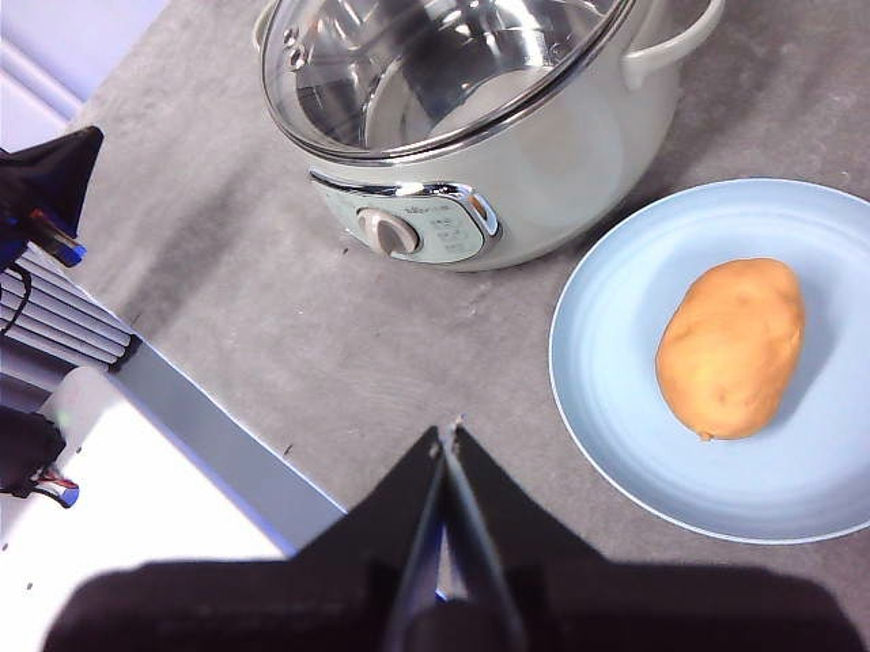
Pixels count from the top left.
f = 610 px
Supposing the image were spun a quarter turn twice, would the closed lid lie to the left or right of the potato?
right
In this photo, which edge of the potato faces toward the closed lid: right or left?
left
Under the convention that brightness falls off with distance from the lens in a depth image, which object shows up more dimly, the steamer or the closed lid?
the closed lid
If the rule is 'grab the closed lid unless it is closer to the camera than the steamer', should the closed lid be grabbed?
yes
